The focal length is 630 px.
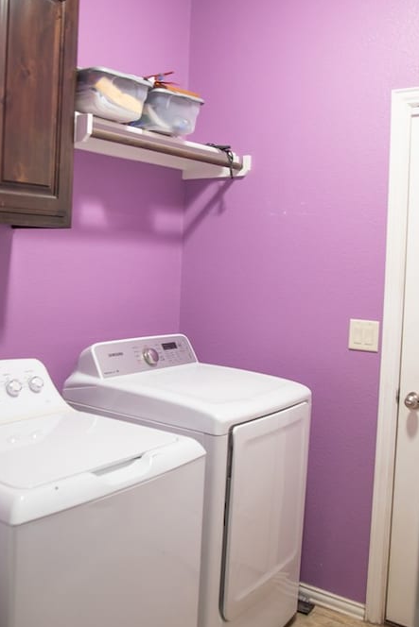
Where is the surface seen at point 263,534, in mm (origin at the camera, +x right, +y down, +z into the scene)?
(183, 760, 2247)

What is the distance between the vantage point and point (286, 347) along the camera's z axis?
273 centimetres

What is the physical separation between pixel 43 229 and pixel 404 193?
4.49 feet

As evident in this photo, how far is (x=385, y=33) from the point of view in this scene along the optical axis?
2400mm

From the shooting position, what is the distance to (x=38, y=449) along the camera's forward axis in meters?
1.68

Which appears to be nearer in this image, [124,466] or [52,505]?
[52,505]

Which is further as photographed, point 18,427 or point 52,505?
point 18,427

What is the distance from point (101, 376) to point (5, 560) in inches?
40.7

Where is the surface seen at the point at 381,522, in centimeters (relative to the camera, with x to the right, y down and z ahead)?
(66, 81, 254)

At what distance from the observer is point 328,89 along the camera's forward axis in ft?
8.37

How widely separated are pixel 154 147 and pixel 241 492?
1.25m

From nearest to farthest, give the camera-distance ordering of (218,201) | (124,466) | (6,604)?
(6,604), (124,466), (218,201)

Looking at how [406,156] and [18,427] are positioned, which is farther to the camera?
[406,156]

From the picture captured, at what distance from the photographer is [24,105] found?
1.74m

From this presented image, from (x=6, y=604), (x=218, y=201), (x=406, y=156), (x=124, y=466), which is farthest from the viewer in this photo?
(x=218, y=201)

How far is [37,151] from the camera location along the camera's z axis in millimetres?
1795

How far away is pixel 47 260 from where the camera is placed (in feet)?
7.68

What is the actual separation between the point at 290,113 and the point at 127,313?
1.11 metres

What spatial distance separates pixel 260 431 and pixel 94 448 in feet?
2.07

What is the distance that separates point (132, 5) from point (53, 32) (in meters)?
0.93

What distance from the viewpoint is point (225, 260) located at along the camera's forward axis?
287cm

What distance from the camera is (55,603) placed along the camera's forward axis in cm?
143

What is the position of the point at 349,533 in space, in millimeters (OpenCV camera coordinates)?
(556, 877, 2620)
